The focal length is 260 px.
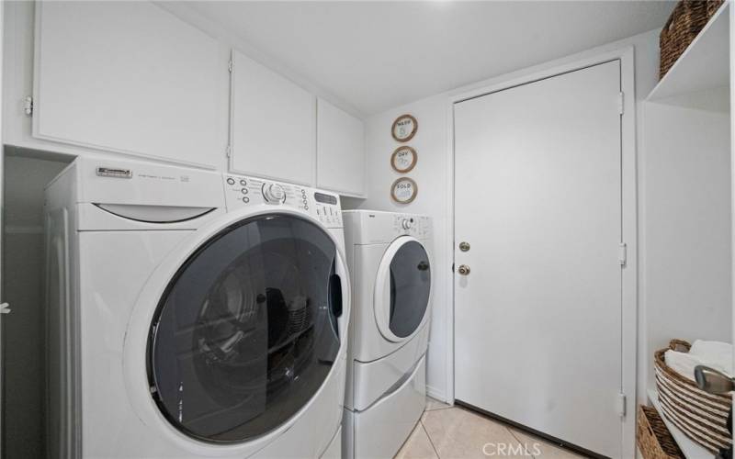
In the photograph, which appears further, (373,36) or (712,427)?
(373,36)

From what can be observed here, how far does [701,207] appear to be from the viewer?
3.61 feet

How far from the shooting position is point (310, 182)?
1670mm

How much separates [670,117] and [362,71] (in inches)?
60.4

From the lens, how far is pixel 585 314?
139cm

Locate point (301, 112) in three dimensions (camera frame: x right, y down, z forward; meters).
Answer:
(-0.41, -0.73, 1.61)

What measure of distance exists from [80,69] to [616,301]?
8.08ft

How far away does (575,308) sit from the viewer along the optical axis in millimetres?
1413

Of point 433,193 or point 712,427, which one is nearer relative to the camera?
point 712,427

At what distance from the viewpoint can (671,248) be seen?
3.78ft

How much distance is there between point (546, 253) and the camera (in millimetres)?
1493

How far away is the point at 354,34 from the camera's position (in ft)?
4.25

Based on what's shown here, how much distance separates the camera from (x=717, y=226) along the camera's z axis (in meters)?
1.08

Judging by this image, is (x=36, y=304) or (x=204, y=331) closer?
(x=204, y=331)

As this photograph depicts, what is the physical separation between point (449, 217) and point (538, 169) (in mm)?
586

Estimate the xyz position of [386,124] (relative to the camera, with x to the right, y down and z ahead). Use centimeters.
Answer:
(15, -86, 212)

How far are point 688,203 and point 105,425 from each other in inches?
81.9

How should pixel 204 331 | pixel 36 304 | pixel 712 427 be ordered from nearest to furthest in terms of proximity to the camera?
1. pixel 204 331
2. pixel 712 427
3. pixel 36 304

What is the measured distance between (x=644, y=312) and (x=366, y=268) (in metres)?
1.35

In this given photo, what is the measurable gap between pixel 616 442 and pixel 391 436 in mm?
1134

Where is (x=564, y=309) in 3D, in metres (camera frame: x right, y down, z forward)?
(1.10, 0.45, 1.44)

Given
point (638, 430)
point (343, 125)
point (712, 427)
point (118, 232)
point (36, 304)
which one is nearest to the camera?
point (118, 232)

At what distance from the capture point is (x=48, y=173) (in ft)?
3.34
